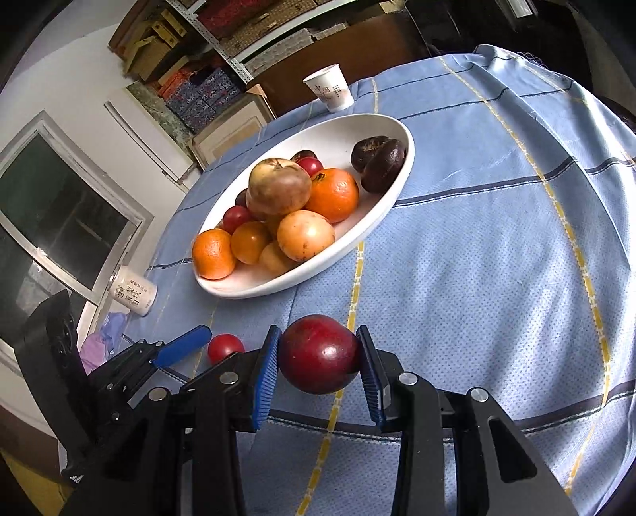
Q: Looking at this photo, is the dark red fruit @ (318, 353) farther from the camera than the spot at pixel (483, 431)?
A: Yes
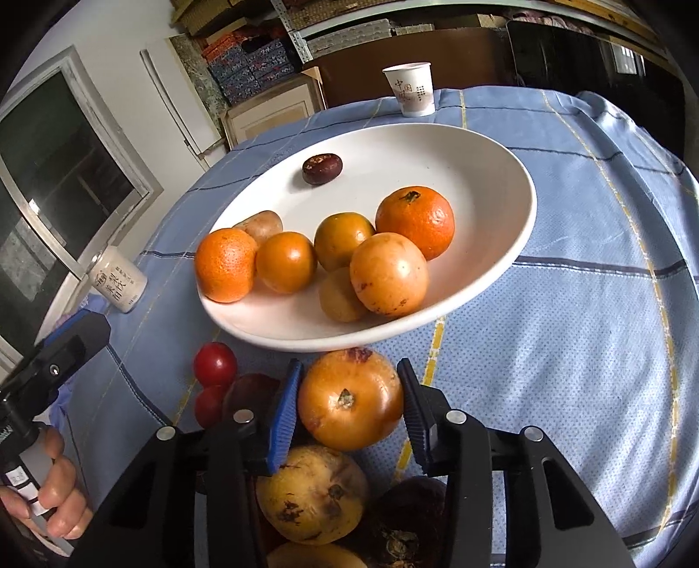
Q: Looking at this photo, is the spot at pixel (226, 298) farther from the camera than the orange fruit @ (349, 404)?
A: Yes
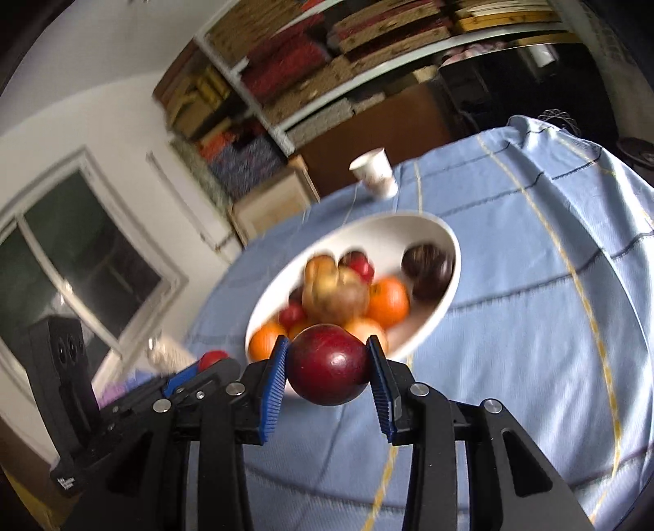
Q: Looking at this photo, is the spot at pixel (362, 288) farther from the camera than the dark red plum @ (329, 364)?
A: Yes
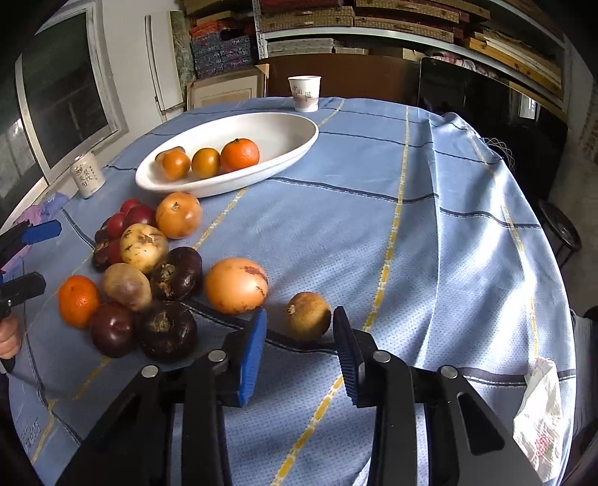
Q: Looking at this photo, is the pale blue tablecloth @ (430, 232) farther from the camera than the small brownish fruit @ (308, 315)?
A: Yes
